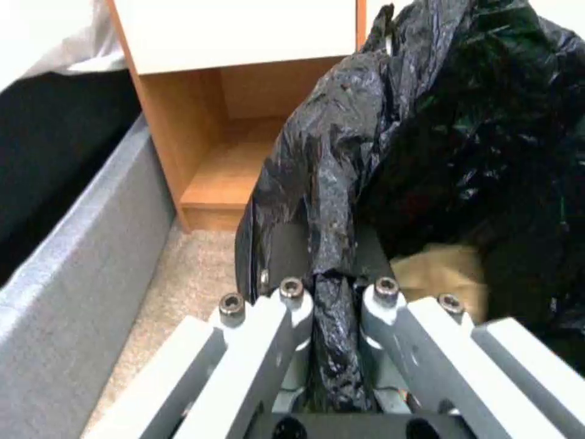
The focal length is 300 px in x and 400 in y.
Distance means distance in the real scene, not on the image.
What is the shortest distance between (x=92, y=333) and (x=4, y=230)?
153mm

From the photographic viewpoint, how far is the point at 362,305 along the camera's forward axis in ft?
0.305

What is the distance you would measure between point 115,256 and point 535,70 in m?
0.549

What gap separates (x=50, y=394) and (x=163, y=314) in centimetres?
18.4

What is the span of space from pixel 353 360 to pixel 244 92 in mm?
798

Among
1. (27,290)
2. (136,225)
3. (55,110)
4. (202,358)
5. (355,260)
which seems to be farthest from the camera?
(136,225)

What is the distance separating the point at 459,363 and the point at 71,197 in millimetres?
563

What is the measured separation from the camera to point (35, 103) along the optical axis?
407mm

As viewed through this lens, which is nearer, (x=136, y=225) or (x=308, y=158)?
(x=308, y=158)

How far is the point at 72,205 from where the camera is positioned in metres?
0.471

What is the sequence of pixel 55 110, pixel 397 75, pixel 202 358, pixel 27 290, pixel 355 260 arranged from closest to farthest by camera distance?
1. pixel 202 358
2. pixel 355 260
3. pixel 397 75
4. pixel 27 290
5. pixel 55 110

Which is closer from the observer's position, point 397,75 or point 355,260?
point 355,260

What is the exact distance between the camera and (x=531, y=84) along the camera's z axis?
6.06 inches

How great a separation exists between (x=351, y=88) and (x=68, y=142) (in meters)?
0.500

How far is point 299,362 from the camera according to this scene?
0.307ft

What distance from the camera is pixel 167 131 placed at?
1.916 feet

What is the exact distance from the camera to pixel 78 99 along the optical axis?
18.69 inches

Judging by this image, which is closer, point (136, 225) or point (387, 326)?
point (387, 326)

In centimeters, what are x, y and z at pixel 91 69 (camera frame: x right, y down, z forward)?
(-33.3, -18.7, 48.4)

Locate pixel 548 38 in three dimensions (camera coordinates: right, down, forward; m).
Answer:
(0.124, -0.066, 0.142)

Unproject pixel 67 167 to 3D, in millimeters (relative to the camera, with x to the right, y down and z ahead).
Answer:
(-349, -61, 455)

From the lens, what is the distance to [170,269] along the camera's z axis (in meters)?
0.614

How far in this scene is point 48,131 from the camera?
423 mm
